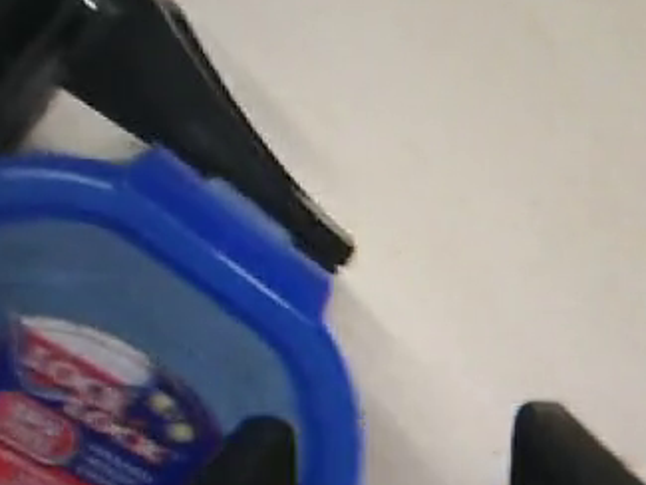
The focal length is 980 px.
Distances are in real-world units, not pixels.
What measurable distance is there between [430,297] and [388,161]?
0.154 feet

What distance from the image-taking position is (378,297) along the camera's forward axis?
1.047ft

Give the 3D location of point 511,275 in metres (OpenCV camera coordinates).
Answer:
(0.063, 0.011, 0.322)

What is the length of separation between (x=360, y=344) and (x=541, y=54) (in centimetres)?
11.6

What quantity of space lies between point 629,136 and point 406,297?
0.09 meters

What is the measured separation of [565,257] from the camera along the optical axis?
32.4 cm

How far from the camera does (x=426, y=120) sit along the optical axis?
1.072 feet

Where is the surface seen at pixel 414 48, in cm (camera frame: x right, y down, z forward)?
(3.1, -6.5, 32.9)

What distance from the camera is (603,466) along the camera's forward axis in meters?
0.10

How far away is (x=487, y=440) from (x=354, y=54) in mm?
135

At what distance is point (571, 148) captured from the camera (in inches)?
12.92

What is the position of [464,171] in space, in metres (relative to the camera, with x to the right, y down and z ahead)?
(0.047, -0.024, 0.325)

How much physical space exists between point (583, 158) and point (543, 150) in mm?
14

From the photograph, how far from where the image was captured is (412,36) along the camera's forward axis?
330 mm

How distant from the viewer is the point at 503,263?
1.058ft

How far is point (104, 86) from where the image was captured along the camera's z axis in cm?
19.5

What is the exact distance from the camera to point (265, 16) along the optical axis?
0.33m
